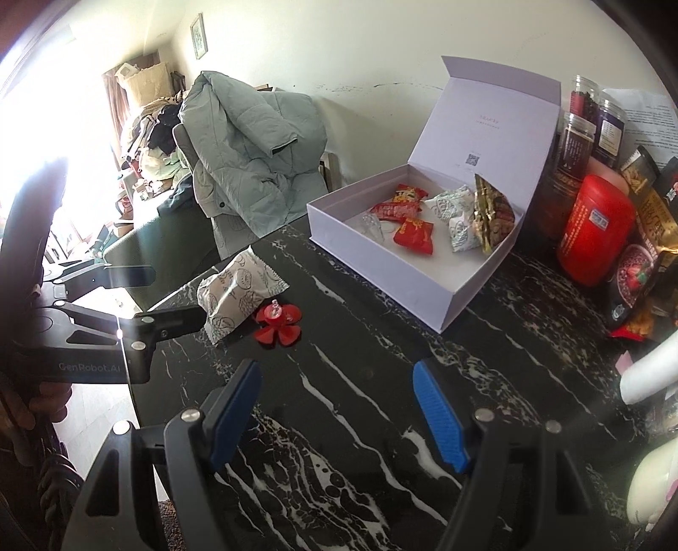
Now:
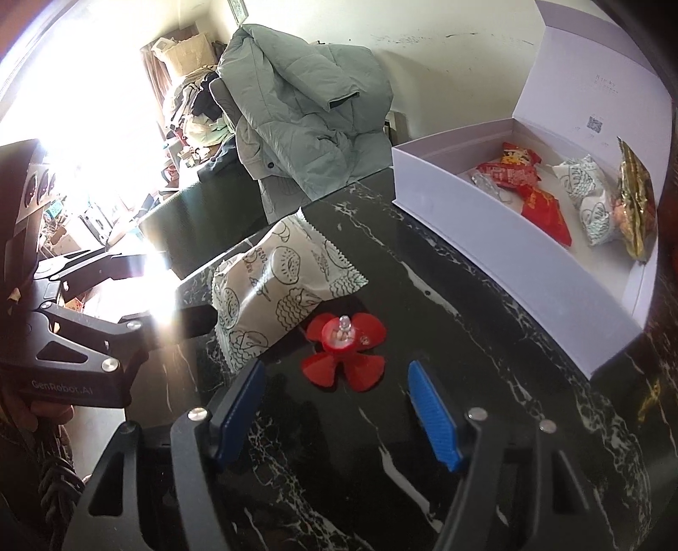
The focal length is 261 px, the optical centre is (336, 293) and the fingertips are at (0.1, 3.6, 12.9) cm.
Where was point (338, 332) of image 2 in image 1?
[273, 311]
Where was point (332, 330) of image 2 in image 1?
[269, 311]
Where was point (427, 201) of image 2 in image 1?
[329, 236]
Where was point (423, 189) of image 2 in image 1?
[326, 230]
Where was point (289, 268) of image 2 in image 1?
[245, 280]
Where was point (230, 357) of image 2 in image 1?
[212, 334]
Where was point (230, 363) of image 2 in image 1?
[212, 338]
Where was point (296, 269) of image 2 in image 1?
[249, 281]
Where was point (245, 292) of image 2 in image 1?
[221, 295]
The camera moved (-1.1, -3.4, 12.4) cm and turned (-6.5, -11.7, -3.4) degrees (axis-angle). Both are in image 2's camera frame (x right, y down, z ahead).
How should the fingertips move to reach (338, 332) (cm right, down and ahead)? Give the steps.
Match in image 1: (273, 311)
Lens distortion: small
Without the rotation = (273, 311) rotated by (6.5, 11.7, 3.4) degrees = (327, 279)
Disparity in y = 279 - 332 = -53 px
Pixels from centre = 279 - 293 = -14 px
Depth = (focal length · move down - pixels from centre · move ahead) / disparity = (261 · (-3.4) - (-14) · 12.4) / (-53) = (-887.4 - (-173.6)) / (-53) = -713.8 / (-53) = 13.5 cm
Right of the camera = (x - centre x) · depth / focal length = (338 - 336) · 13.5 / 261 = 0.1 cm
Down from the camera = (y - centre y) · depth / focal length = (332 - 293) · 13.5 / 261 = 2.0 cm
Offset = (right, down, depth) - fingertips = (0.1, 2.0, 13.5) - (0.1, 3.6, 12.9) = (0.0, -1.6, 0.6) cm
If I closed now, would that point be between the fingertips? maybe
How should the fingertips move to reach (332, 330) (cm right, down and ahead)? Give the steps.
Match in image 1: (269, 311)
Lens distortion: small
Without the rotation = (269, 311) rotated by (6.5, 11.7, 3.4) degrees = (324, 279)
Disparity in y = 279 - 330 = -51 px
Pixels from centre = 279 - 293 = -14 px
Depth = (focal length · move down - pixels from centre · move ahead) / disparity = (261 · (-3.4) - (-14) · 12.4) / (-51) = (-887.4 - (-173.6)) / (-51) = -713.8 / (-51) = 14.0 cm
Right of the camera = (x - centre x) · depth / focal length = (332 - 336) · 14.0 / 261 = -0.2 cm
Down from the camera = (y - centre y) · depth / focal length = (330 - 293) · 14.0 / 261 = 2.0 cm
Offset = (right, down, depth) - fingertips = (-0.2, 2.0, 14.0) - (0.1, 3.6, 12.9) = (-0.3, -1.6, 1.1) cm
If I closed now, would that point be between the fingertips? maybe
